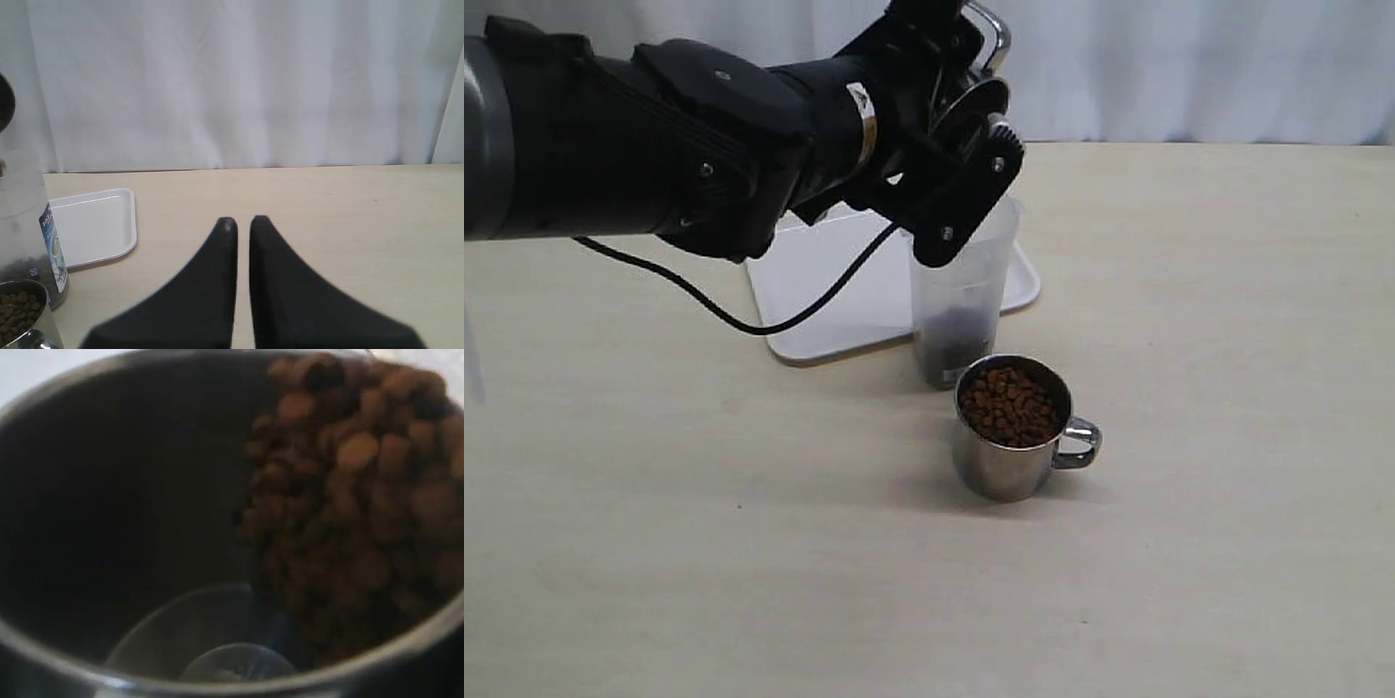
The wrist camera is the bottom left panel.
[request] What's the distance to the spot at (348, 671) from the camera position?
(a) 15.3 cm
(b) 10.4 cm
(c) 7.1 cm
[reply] c
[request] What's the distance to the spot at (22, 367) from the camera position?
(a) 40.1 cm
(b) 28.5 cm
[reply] a
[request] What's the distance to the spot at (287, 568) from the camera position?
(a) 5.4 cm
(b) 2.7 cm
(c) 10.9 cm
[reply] c
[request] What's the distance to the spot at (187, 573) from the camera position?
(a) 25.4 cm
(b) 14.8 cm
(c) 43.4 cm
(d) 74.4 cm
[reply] b
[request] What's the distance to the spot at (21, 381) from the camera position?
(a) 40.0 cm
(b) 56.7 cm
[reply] a
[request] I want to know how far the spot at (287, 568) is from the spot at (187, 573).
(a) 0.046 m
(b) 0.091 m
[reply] a
